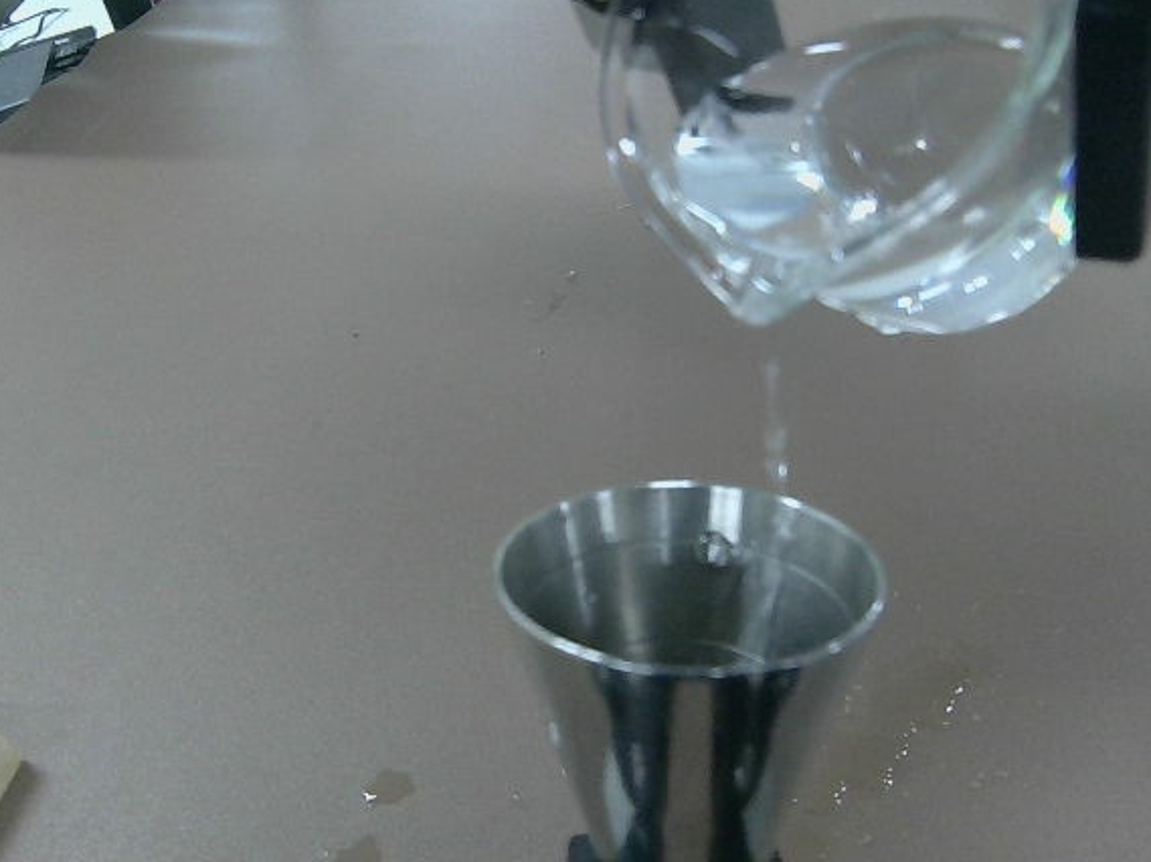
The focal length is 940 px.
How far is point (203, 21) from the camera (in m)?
0.828
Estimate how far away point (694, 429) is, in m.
0.399
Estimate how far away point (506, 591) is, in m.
0.113
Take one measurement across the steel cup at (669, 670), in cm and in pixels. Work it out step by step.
Physical size ≈ 3.6 cm
Opposite edges: (528, 670), (848, 670)
Size in pixels = 848 - 528 = 320 px
